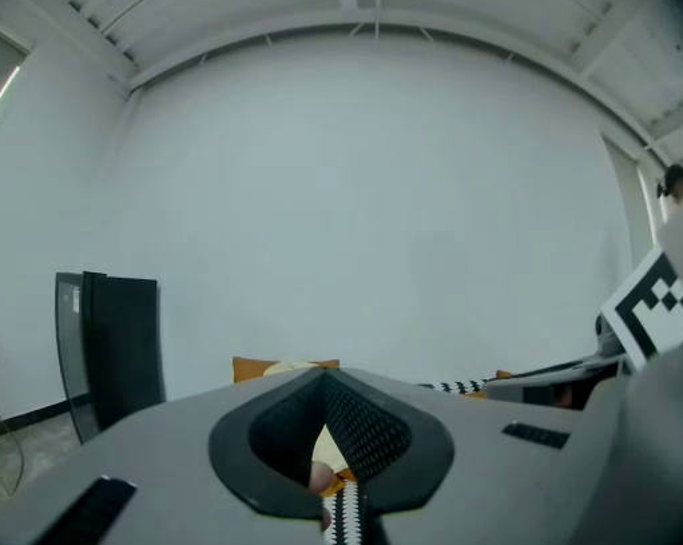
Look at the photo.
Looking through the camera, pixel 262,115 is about 865 millimeters away.
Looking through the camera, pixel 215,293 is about 810 millimeters away.
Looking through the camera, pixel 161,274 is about 823 millimeters away.
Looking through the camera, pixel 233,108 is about 877 millimeters away.
